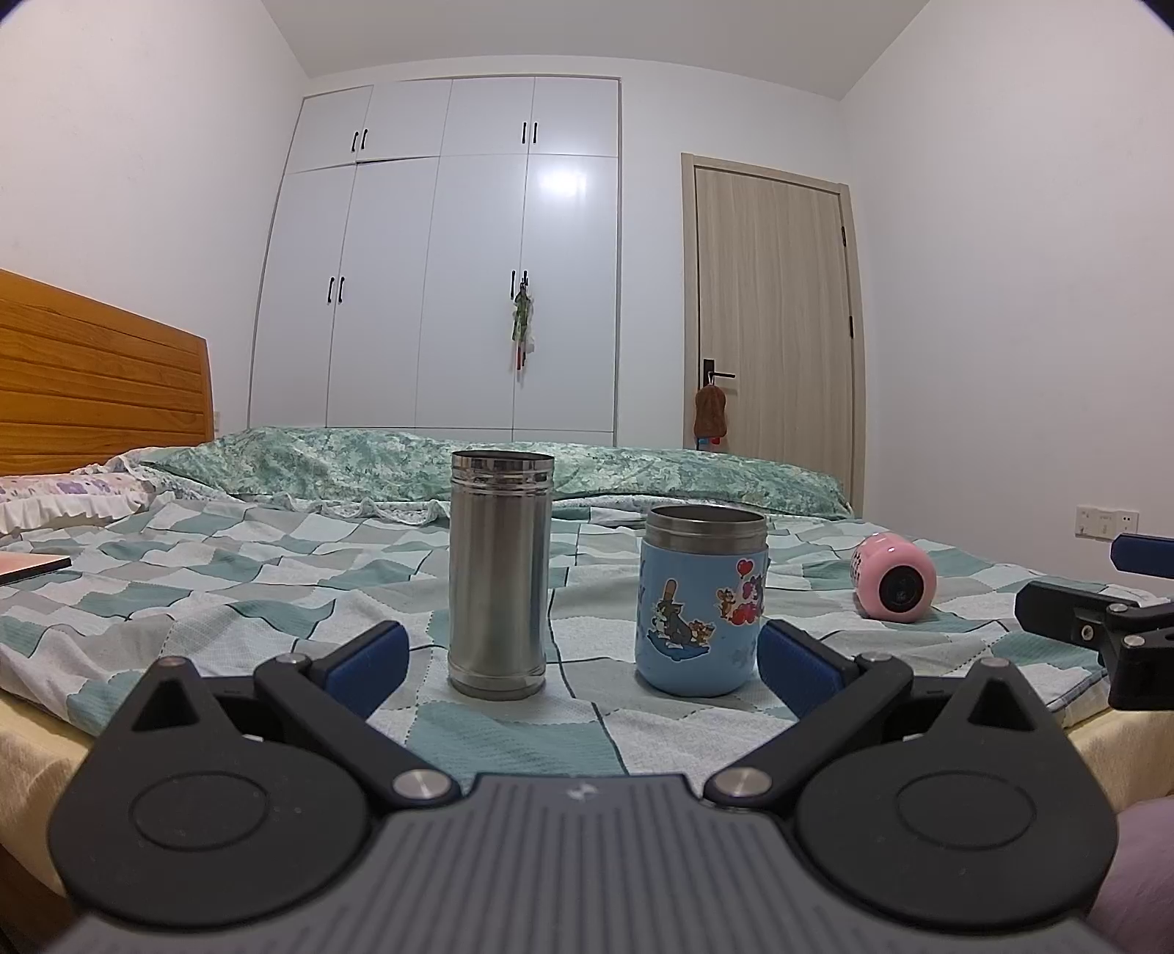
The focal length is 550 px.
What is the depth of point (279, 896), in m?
0.037
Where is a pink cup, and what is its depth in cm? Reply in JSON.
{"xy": [892, 577], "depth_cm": 45.1}
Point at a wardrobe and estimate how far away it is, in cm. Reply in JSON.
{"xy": [470, 257], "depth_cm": 228.6}
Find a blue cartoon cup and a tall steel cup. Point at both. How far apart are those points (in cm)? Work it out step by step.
Blue cartoon cup: at (701, 600), depth: about 31.1 cm
Tall steel cup: at (500, 584), depth: about 31.5 cm
Gap in the image plane: about 11.8 cm
Depth gap = 31.5 - 31.1 = 0.4 cm
Distance = sqrt(gap in the image plane^2 + depth gap^2) = sqrt(11.8^2 + 0.4^2) = 11.8 cm
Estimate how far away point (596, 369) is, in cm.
234.6
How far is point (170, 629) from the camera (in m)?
0.302
